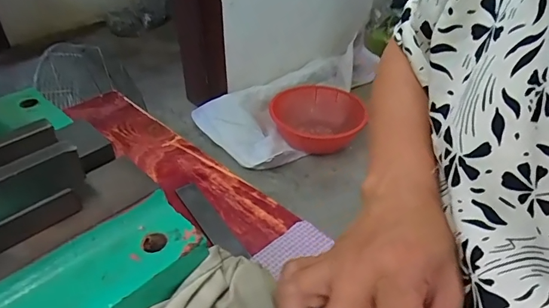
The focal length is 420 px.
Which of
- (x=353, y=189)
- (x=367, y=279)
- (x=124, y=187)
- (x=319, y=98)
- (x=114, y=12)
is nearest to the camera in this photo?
(x=367, y=279)

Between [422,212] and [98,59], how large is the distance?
95.2 centimetres

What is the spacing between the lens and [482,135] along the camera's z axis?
0.749ft

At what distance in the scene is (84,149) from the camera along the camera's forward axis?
1.056 ft

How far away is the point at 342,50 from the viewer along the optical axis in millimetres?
2142

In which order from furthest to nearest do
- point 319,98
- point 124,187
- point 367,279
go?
point 319,98, point 124,187, point 367,279

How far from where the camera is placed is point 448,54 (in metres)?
0.270

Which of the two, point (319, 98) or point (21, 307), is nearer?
point (21, 307)

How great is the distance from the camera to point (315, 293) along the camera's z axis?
21.3cm

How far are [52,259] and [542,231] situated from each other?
0.252 meters

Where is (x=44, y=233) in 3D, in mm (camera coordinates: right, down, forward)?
(-129, 45, 234)

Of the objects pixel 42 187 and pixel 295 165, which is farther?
pixel 295 165

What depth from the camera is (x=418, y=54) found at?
1.105 feet

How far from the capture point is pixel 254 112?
164.3cm

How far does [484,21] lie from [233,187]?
0.753 ft

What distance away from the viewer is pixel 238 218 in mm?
339

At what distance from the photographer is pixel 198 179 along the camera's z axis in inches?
14.69

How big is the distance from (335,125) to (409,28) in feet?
4.271

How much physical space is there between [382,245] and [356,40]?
6.271 ft

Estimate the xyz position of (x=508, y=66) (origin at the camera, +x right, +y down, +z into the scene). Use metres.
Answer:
(0.124, -0.047, 0.221)

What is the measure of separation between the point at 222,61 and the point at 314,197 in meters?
0.791

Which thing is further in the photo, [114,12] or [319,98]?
[114,12]

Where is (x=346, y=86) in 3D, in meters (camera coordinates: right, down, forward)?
(0.355, -0.332, 2.046)
